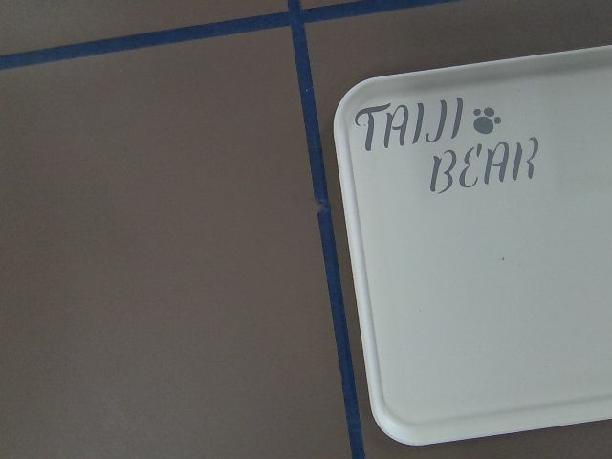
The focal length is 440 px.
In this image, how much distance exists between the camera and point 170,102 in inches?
12.79

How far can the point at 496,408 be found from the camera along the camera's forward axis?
0.335 meters

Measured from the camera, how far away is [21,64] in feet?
1.063

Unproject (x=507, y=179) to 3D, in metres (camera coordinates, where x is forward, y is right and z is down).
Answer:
(0.325, 0.147, -0.039)

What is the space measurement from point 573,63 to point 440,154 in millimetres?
114

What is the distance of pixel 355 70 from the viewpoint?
323mm

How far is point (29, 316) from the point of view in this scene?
0.335m

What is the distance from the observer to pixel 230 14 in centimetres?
32.1

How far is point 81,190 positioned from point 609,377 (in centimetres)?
41.9

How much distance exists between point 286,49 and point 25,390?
0.324m

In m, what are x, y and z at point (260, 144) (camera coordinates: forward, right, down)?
(0.327, -0.034, -0.064)

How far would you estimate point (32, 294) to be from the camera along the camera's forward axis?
0.334m

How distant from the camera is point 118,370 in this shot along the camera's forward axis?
1.106 feet

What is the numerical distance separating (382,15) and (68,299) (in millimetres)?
312

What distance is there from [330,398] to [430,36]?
0.909 ft

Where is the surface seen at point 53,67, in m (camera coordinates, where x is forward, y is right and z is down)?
(0.324, -0.185, -0.120)

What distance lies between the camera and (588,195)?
0.326m

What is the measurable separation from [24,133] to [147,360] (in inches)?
7.54
